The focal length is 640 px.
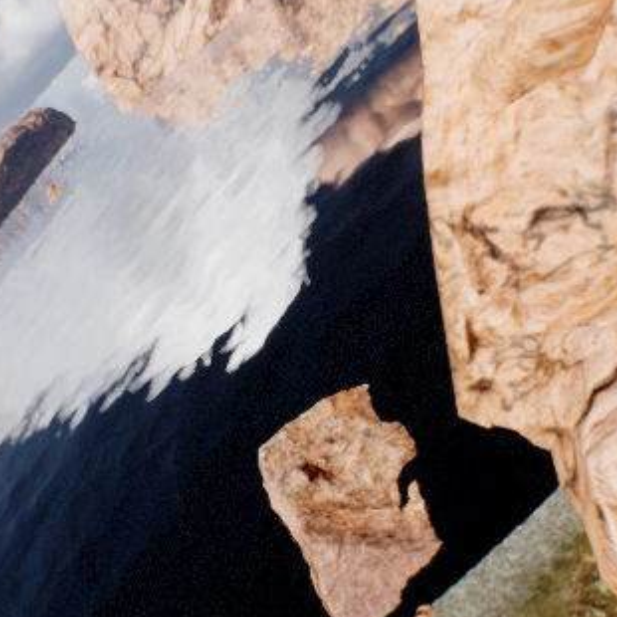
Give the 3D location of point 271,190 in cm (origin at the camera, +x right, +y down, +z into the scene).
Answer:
(-417, -1232, 6698)

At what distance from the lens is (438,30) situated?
30.2 meters

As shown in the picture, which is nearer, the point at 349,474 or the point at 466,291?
the point at 466,291

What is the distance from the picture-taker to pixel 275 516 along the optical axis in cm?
3709

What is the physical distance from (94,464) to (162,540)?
51.7ft

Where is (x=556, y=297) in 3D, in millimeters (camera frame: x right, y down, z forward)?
(11110, -451, 30540)

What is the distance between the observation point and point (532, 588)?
25.0 meters

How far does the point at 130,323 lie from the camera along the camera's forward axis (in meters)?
69.7

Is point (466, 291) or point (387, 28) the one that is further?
point (387, 28)

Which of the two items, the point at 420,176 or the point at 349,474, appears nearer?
the point at 349,474

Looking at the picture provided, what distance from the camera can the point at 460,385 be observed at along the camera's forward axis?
108 feet

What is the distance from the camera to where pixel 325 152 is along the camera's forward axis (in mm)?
64117

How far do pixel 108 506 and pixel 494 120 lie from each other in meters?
39.4

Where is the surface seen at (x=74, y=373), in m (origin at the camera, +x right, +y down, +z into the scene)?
(-27.46, 7.56, 71.50)

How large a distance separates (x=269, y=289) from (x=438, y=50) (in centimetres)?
2736

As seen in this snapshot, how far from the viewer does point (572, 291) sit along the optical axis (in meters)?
30.3

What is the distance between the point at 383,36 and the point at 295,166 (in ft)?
62.5

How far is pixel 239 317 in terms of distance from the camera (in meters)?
54.6

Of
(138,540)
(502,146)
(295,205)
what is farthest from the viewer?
(295,205)

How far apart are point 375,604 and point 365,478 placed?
6.63 meters

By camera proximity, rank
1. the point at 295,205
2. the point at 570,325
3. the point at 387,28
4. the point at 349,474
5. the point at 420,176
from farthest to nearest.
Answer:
the point at 387,28 > the point at 295,205 > the point at 420,176 > the point at 349,474 > the point at 570,325

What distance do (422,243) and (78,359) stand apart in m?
46.6

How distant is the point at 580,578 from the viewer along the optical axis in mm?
23851
